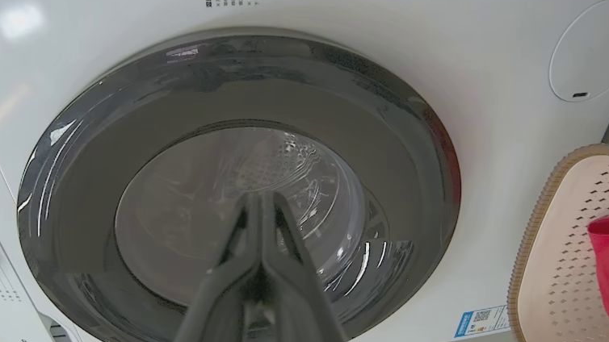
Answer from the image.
What's the z-distance of the point at column 462, row 213 from the camera?
=> 22 inches
Which of these two is further from the camera: the point at column 580, row 223, the point at column 107, row 39?
=> The point at column 580, row 223
what is the distance from camera to the point at column 426, row 181 minus the distance to the point at column 202, row 74
=> 5 inches
The point at column 462, row 213 to the point at column 107, row 39, how far?
=> 19 inches
Is the point at column 459, row 272 less than 50 inches from the camera?
=> Yes
Roughly how far is the point at column 11, row 6 from the point at column 202, row 74 in the actual scene?
=> 7 inches
Distance between the point at column 459, row 272 and the point at column 580, row 223 please
=> 7 inches
Estimate how far from the lens the point at column 11, row 6 is.
=> 13 inches
